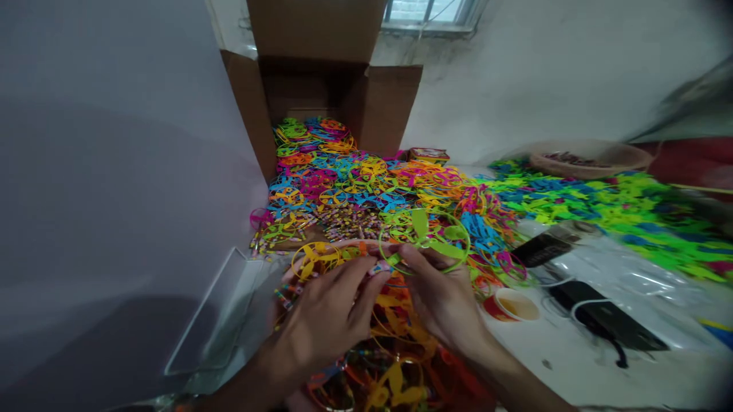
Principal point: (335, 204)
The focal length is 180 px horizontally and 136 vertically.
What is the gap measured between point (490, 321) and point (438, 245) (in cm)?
38.9

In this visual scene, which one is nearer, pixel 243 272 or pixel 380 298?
pixel 380 298

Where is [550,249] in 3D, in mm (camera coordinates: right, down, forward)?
(523, 144, 439)

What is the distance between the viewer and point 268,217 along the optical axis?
0.596 m

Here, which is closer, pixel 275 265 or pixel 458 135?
pixel 275 265

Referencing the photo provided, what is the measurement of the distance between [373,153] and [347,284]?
0.692 meters

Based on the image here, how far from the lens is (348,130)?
81.0 centimetres

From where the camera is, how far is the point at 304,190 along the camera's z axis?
2.249 ft

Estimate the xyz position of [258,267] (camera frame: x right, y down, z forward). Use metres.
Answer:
(-0.196, 0.211, 0.456)

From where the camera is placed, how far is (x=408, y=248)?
17.8 cm

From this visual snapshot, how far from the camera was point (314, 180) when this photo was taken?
2.163 feet

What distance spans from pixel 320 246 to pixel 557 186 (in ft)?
3.750

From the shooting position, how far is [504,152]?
1113mm

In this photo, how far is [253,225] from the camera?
1.676 ft

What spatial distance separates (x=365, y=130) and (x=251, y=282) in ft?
2.470

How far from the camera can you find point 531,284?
455mm

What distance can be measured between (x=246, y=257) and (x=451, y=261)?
0.468m

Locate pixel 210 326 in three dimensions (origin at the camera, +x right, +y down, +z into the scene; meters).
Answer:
(-0.235, 0.304, 0.337)

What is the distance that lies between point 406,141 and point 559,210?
0.831m

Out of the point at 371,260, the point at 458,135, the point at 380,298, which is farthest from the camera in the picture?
the point at 458,135

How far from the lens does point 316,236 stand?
1.782 ft

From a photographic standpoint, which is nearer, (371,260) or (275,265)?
(371,260)

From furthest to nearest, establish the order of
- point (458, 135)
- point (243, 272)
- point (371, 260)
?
point (458, 135) > point (243, 272) > point (371, 260)
